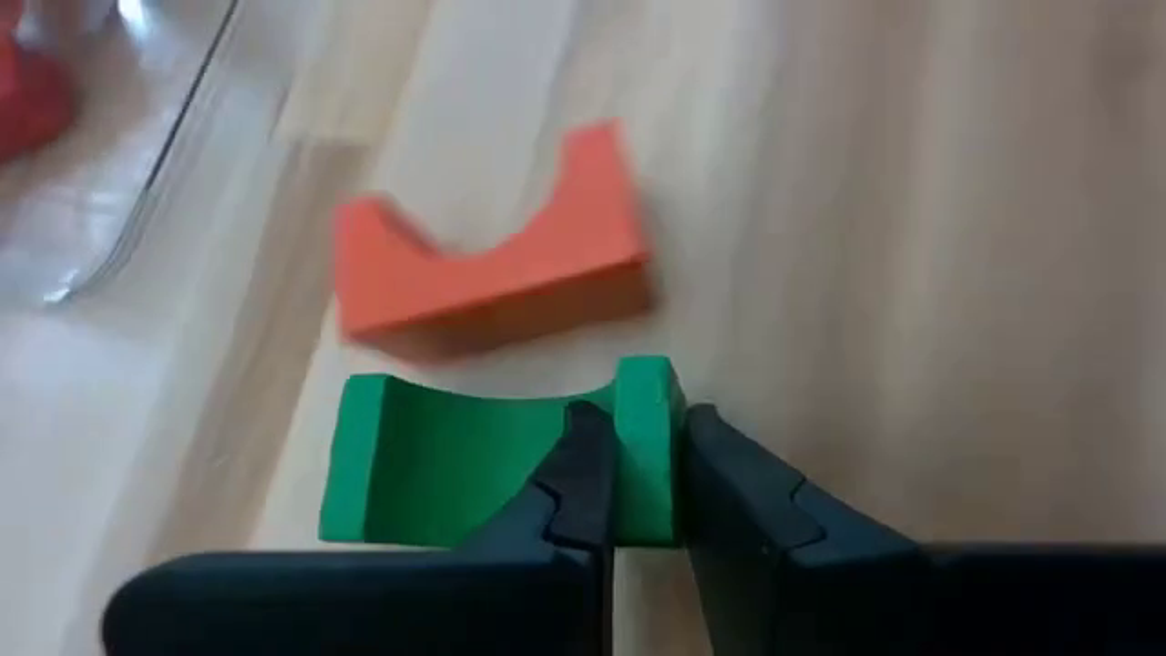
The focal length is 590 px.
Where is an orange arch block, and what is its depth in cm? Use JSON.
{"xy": [434, 307], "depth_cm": 10.7}
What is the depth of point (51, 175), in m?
0.18
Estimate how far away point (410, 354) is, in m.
0.13
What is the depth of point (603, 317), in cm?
12.6
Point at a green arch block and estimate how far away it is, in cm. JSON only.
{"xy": [439, 452], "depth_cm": 10.9}
